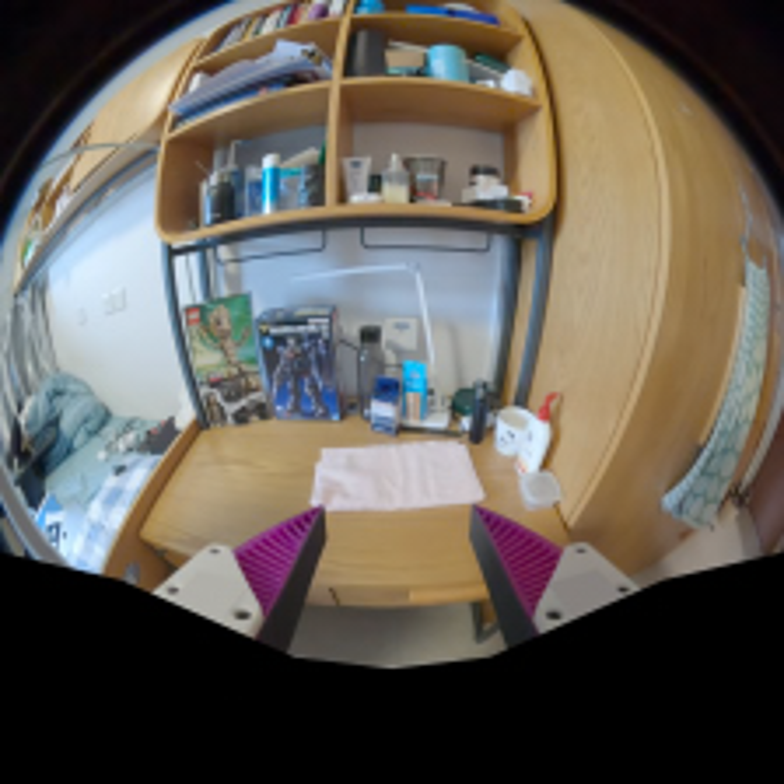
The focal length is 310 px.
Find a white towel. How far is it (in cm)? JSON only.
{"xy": [400, 474], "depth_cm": 65.6}
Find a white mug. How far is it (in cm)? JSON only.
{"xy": [509, 432], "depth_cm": 66.6}
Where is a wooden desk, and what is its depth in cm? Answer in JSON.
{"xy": [246, 474], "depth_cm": 64.8}
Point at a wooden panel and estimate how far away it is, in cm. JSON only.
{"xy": [631, 316], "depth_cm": 33.1}
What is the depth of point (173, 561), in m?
0.47
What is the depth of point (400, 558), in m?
0.48
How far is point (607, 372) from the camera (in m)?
0.41
